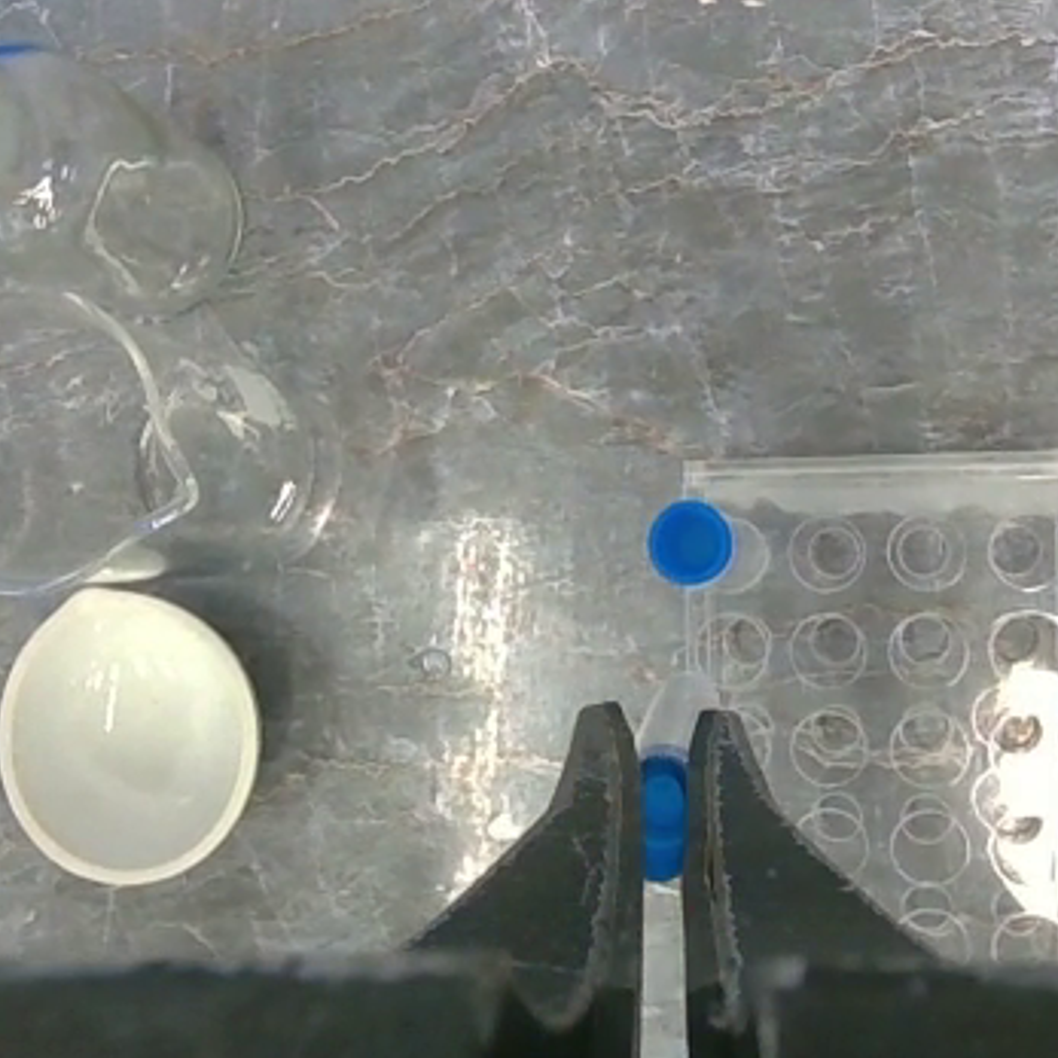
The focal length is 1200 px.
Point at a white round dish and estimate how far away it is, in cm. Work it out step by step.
Location: (129, 721)
Endpoints: (74, 873), (179, 610)
Apparent size = sqrt((179 - 74)**2 + (873 - 610)**2) = 283 px
Actual size ~ 6.5 cm
Distance = focal length * actual size / apparent size = 1200 * 6.5 / 283 = 27.6 cm
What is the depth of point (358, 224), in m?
0.28
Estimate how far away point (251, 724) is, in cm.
25.9
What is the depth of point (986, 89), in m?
0.26
